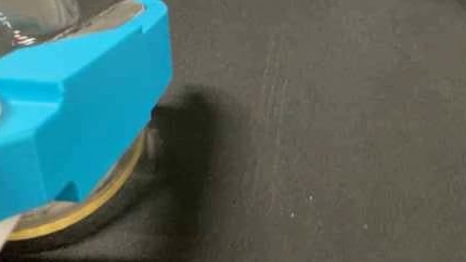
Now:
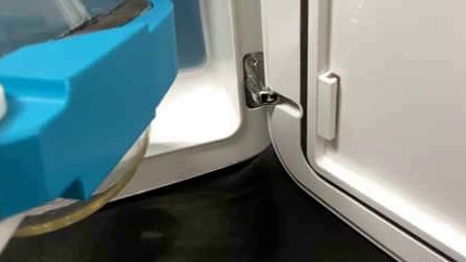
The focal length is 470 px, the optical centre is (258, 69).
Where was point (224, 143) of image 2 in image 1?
out of view
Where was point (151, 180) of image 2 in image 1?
out of view
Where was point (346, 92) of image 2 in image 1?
out of view
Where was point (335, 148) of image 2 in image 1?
out of view
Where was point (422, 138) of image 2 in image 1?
out of view
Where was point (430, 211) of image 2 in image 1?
out of view
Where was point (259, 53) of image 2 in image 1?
out of view
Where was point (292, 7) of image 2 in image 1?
out of view
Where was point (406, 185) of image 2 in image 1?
out of view
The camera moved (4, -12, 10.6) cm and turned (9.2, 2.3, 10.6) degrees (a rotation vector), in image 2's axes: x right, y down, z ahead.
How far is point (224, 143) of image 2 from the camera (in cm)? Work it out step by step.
In image 1: out of view, so can't triangulate
Depth by eye ~ 27.0 cm
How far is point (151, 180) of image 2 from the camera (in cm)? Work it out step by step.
In image 1: out of view, so can't triangulate
Depth by eye ~ 26.7 cm
